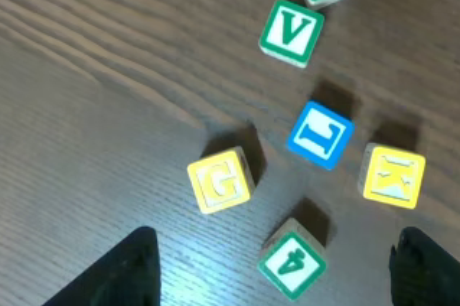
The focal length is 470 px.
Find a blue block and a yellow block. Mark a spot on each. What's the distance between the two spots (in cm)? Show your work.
Blue block: at (317, 140), depth ~ 26.5 cm
Yellow block: at (218, 173), depth ~ 26.8 cm
Offset across the image ~ 6.0 cm
Depth offset = 26.8 - 26.5 = 0.3 cm
Straight-line distance = sqrt(offset across the image**2 + depth offset**2) = sqrt(6.0**2 + 0.3**2) = 6.0 cm
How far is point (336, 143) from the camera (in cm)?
26.4
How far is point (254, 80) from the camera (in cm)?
29.9
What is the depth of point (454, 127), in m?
0.291
